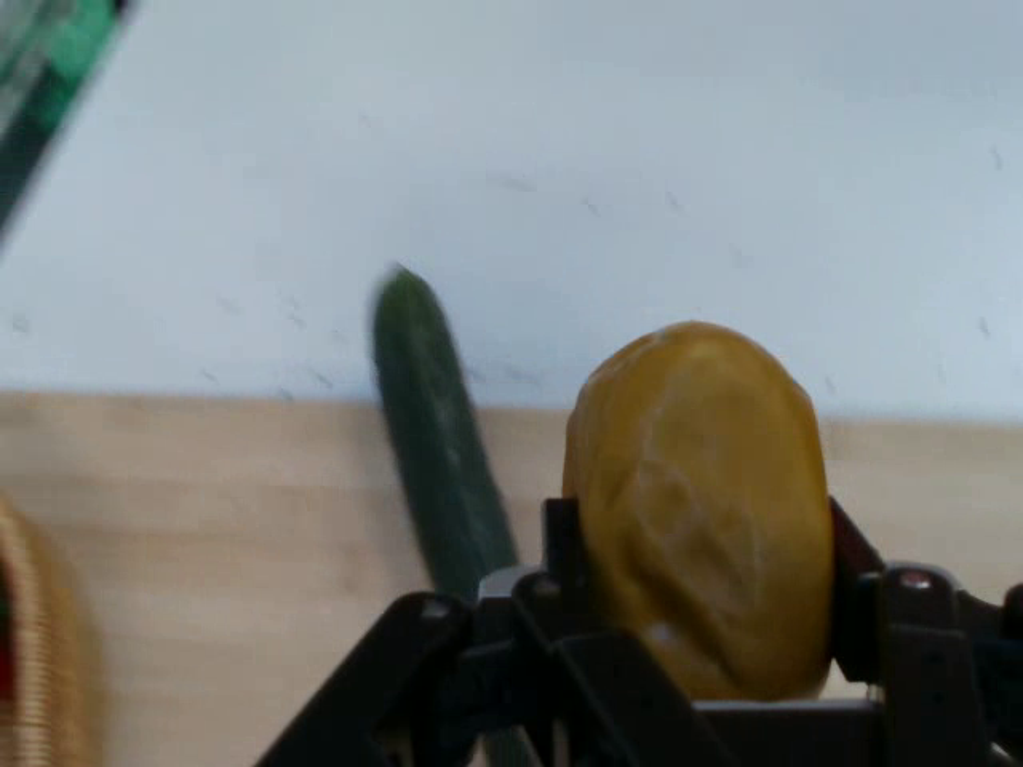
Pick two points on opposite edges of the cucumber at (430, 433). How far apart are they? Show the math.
Actual span ≈ 3.8 cm
Endpoints: (390, 446), (474, 421)
Span in pixels = √((474 − 390)² + (446 − 421)²) = 88 px
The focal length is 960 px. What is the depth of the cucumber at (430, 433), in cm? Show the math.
Distance from the camera = focal length × actual span / span in pixels = 960 × 3.8 / 88 = 41.5 cm
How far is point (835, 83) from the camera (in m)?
0.526
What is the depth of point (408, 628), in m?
0.128
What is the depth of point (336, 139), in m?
0.567
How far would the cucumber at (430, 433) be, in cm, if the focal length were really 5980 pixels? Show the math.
Distance from the camera = focal length × actual span / span in pixels = 5980 × 3.8 / 88 = 258.2 cm
